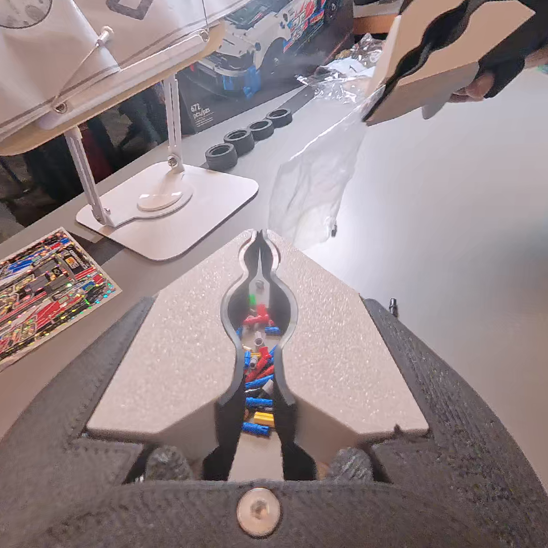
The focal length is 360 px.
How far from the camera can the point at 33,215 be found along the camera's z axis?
216.0cm

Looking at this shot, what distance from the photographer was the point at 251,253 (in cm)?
12.2

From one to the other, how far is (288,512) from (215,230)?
36.4cm

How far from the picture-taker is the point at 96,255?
411mm

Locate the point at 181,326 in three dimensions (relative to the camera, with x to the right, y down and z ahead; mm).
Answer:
(-22, 13, 86)

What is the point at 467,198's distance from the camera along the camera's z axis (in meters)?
0.353

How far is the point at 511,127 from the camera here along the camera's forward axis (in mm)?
429

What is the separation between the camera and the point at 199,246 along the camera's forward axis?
385mm

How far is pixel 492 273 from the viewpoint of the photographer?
0.282 m

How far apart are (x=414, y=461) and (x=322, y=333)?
32mm

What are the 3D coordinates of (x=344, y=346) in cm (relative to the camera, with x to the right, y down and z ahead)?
(1.6, 1.7, 8.3)

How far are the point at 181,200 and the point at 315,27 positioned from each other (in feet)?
1.502

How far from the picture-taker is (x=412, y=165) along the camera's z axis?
416 mm

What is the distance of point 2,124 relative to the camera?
249 mm

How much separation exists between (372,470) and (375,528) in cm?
1.1

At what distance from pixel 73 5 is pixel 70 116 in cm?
9.2

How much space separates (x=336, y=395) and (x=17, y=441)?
0.190ft

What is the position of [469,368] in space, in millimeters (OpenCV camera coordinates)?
(122, 60, 232)
